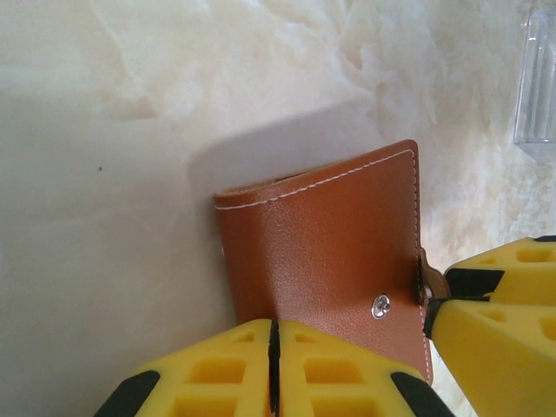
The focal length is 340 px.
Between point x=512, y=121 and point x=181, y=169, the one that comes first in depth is point x=181, y=169.
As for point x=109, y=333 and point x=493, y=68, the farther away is point x=493, y=68.
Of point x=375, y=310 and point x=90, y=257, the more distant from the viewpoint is point x=375, y=310.
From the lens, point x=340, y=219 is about 10.1 cm away.
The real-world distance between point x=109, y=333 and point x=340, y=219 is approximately 6.7 cm.
